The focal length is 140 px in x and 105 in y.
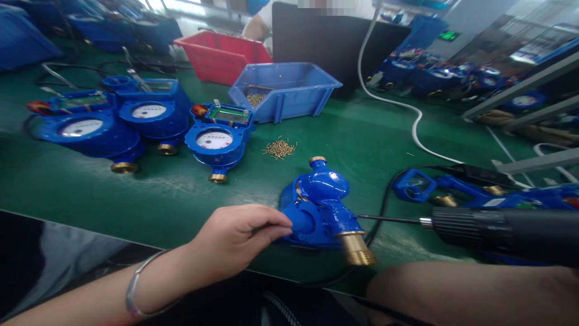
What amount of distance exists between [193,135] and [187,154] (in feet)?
0.391

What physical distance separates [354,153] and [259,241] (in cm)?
35.8

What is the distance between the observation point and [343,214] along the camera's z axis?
0.588 feet

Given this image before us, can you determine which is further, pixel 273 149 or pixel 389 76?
pixel 389 76

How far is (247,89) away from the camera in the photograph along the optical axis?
0.408 meters

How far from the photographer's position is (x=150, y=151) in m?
0.301

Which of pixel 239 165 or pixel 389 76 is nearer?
pixel 239 165

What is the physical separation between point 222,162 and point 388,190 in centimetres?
37.0

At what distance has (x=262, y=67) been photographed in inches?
14.70

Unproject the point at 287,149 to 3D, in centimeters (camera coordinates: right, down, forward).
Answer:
(1.2, -4.6, 36.0)

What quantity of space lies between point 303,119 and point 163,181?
0.416 meters

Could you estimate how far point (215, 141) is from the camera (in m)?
0.248

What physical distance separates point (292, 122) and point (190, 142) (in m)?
0.303

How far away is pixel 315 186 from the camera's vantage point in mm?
215

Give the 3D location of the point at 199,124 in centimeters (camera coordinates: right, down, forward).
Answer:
(-14.0, -8.6, 24.2)

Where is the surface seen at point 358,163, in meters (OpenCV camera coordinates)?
(0.193, -0.001, 0.369)

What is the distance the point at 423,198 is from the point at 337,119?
367 millimetres

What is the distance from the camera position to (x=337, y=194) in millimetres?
213

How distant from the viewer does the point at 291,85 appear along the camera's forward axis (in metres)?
0.455

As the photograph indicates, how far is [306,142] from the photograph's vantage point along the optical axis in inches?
15.28
